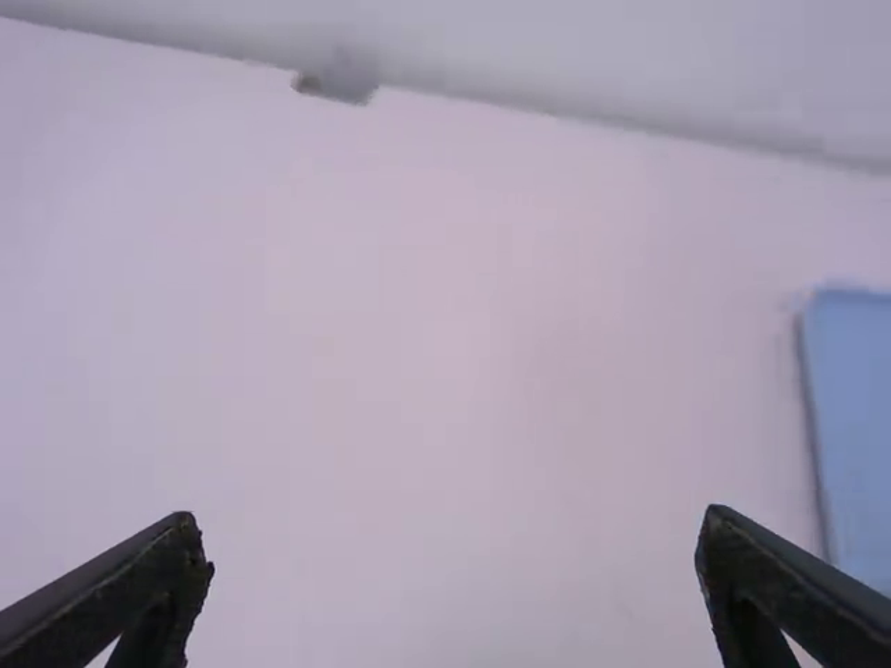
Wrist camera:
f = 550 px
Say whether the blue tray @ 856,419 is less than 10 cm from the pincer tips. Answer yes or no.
no
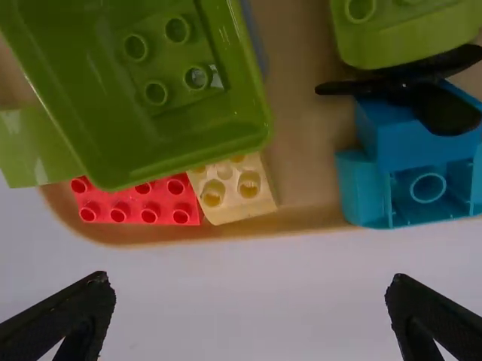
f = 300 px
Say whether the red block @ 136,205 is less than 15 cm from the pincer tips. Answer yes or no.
yes
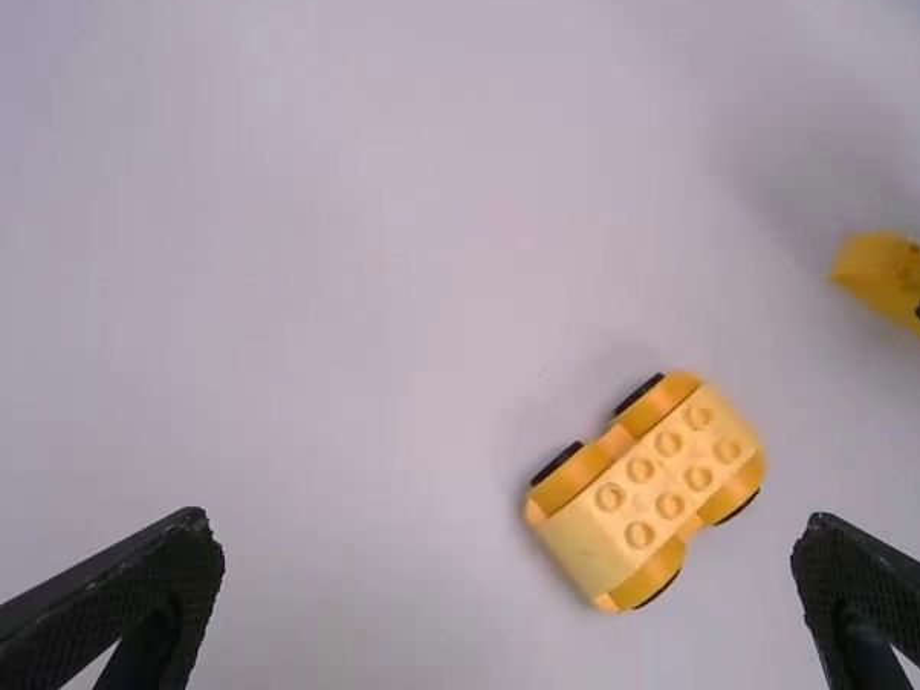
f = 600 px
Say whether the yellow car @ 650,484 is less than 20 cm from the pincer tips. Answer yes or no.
yes
